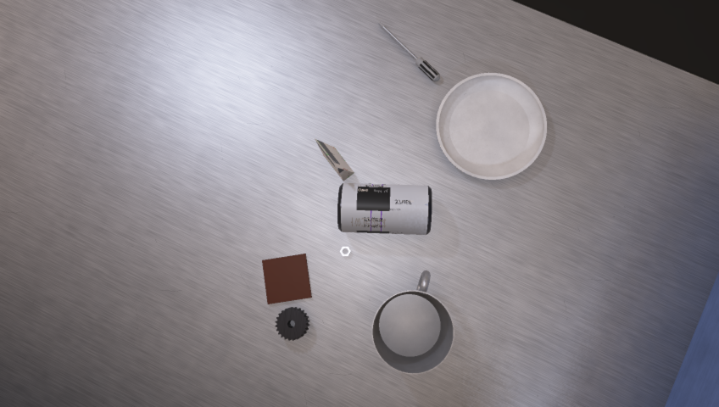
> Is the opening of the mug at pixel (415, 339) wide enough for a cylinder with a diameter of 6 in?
No
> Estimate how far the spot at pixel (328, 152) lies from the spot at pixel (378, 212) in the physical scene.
4 in
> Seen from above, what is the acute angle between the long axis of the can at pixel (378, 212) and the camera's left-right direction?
2 deg
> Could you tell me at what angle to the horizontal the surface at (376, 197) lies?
18 deg
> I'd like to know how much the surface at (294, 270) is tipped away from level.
0 deg
